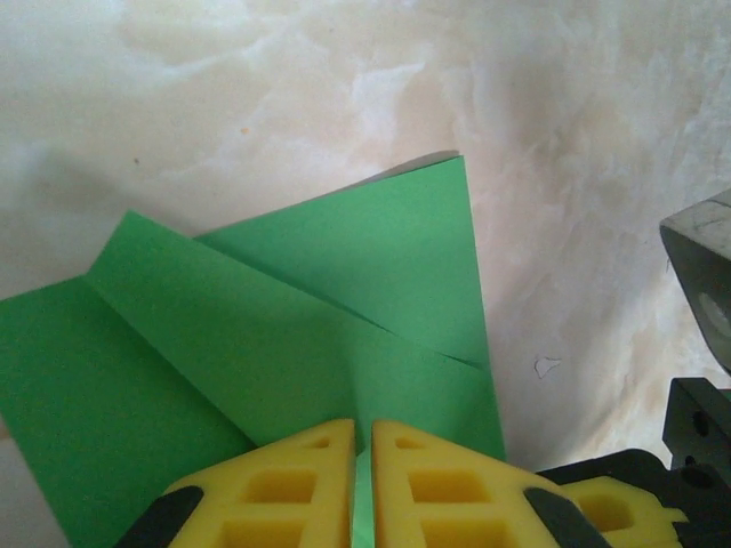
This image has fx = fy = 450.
**How far is the folded paper at (344,297) from the tool's pointing line, up or down, in the wrist camera image?**
2.9 cm up

**How far does the arm still need to advance before the fingertips are even with the folded paper at (344,297)?**
1.0 cm

